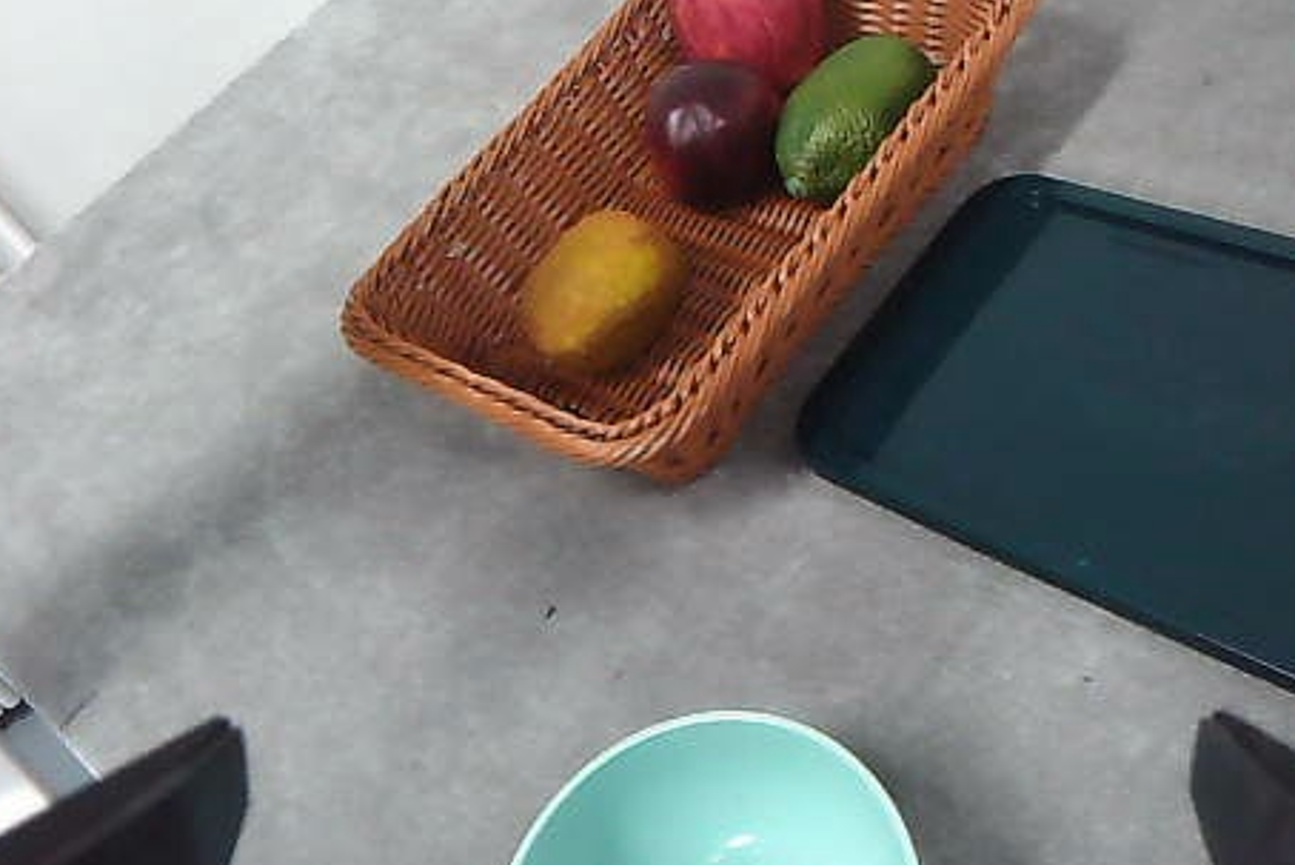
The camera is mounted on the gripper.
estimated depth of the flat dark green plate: 42.9cm
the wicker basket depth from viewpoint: 56.9cm
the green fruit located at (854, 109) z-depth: 51.3cm
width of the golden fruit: 6.9cm
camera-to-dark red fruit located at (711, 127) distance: 53.0cm
